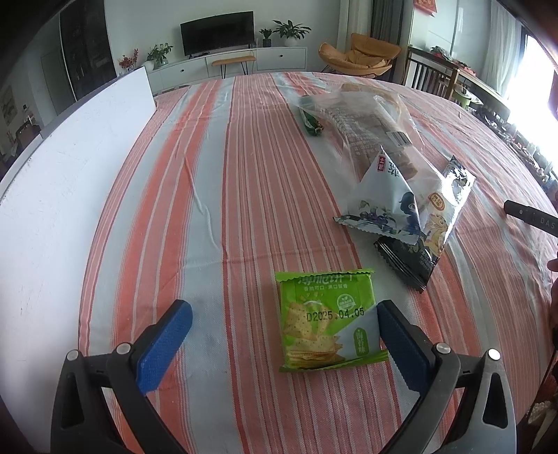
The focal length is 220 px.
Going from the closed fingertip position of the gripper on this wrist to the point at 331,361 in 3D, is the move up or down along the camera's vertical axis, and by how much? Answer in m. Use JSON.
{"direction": "down", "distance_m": 0.024}

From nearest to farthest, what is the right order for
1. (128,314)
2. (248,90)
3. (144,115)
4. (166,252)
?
(128,314) < (166,252) < (144,115) < (248,90)

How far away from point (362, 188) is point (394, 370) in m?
0.109

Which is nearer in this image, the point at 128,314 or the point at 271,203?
the point at 128,314

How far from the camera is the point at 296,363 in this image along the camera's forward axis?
0.089m

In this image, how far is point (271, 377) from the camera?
0.091 metres

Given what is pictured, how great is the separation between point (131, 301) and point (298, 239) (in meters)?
0.119

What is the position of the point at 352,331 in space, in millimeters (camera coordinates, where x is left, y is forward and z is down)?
(-35, 96, 46)

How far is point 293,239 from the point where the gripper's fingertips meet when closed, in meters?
0.036

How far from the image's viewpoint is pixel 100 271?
0.397 feet

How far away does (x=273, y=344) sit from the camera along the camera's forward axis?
101 mm

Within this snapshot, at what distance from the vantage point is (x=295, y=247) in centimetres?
13.5

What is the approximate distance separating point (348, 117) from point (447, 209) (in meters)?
0.116

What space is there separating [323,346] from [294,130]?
0.219 m

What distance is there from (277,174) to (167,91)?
9.331ft

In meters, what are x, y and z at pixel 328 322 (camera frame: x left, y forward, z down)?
(-0.023, 0.097, 0.041)

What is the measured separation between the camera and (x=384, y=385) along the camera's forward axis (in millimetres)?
85

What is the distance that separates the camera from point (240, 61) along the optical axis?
1764 millimetres

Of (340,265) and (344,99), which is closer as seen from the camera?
(340,265)

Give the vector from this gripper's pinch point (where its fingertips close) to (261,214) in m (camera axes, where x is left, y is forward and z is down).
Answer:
(0.015, 0.019, -0.051)

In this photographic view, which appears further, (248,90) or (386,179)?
(248,90)

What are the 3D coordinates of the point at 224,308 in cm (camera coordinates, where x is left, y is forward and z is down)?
(3.3, 11.2, 3.9)

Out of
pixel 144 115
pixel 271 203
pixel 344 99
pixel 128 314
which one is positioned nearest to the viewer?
pixel 128 314

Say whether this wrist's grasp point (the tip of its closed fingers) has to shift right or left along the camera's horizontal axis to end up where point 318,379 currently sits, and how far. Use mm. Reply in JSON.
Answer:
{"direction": "right", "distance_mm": 18}

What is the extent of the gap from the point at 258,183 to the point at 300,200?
0.126ft

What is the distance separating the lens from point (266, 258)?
5.13 inches

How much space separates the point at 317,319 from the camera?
0.323 ft
